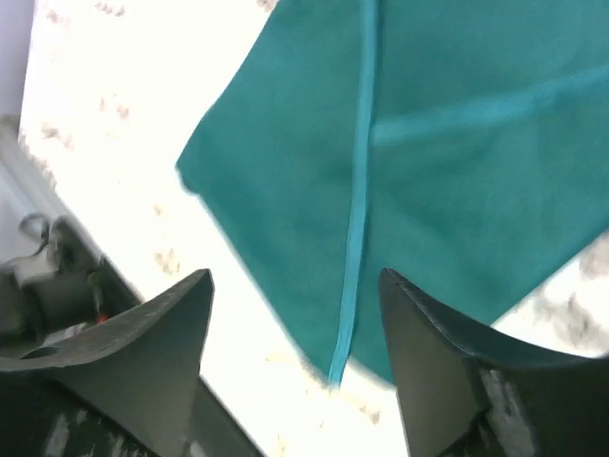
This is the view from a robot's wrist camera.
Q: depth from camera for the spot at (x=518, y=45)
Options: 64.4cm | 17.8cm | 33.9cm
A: 17.8cm
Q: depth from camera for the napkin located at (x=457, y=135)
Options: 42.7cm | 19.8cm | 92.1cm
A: 19.8cm
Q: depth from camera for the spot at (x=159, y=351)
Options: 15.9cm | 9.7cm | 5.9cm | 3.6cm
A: 9.7cm
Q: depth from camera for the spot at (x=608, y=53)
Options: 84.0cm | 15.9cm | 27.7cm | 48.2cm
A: 15.9cm
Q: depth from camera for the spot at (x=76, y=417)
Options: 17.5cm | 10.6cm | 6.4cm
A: 6.4cm
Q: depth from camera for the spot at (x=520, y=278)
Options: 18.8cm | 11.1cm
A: 18.8cm
